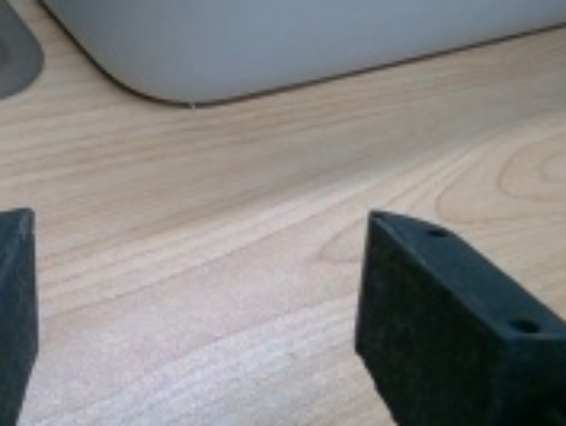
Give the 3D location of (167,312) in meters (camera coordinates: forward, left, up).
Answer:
(0.152, 0.026, -0.022)

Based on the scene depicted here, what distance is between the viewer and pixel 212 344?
0.491 feet

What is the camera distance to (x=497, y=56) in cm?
30.1

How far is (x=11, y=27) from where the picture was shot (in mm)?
212

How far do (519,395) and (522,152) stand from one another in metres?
0.187

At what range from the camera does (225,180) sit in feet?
0.627

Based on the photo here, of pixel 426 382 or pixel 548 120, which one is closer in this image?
pixel 426 382

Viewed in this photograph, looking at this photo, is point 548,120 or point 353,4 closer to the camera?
point 353,4

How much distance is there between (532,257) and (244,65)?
0.095m

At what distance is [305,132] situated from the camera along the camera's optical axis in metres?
0.219

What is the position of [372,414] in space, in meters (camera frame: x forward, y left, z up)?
(0.151, -0.018, -0.042)

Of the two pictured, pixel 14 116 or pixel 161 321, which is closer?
pixel 161 321

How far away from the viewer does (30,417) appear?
0.122m

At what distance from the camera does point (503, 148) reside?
0.248 m

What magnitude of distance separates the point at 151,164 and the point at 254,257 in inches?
1.54

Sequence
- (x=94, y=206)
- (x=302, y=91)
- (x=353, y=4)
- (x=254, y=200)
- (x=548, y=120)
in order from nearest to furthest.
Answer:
1. (x=94, y=206)
2. (x=254, y=200)
3. (x=353, y=4)
4. (x=302, y=91)
5. (x=548, y=120)

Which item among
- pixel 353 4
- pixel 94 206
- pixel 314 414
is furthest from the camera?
pixel 353 4

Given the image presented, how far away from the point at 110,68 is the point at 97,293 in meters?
0.085

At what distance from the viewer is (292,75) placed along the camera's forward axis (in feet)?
0.724

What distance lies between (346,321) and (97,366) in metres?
0.061

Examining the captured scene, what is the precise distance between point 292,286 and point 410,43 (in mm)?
122

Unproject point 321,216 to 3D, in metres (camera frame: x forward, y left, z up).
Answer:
(0.192, -0.009, -0.001)

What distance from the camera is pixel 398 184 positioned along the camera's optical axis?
0.215 m
